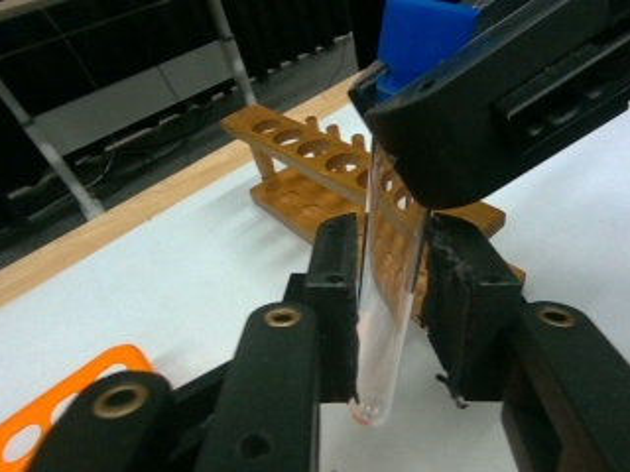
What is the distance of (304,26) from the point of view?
239.3 centimetres

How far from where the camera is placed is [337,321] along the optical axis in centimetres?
7.7

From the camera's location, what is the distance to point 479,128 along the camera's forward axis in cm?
6.8

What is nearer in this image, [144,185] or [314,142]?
[314,142]

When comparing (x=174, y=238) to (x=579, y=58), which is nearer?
(x=579, y=58)

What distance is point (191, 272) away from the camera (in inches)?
14.02

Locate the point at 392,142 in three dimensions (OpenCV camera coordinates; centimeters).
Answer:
(1.4, -1.7, 7.5)

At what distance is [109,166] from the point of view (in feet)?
6.350

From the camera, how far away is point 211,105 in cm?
226.2

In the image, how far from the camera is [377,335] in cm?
9.8

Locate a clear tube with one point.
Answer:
[390,295]

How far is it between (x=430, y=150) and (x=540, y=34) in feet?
0.077

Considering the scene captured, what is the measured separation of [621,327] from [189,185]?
431 millimetres

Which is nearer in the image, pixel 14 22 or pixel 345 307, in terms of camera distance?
pixel 345 307

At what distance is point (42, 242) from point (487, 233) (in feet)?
5.971

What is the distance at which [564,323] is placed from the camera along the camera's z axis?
0.222 feet

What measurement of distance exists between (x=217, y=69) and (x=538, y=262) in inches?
68.88

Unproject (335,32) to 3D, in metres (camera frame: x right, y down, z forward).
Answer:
(0.127, -1.212, 2.537)
